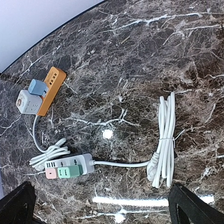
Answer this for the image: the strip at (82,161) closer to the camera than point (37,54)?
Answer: Yes.
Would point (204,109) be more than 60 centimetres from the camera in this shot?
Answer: No.
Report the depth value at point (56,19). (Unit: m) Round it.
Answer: 0.49
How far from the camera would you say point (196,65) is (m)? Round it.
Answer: 0.29
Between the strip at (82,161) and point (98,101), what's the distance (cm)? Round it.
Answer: 15
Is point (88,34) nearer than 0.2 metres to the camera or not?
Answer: No.
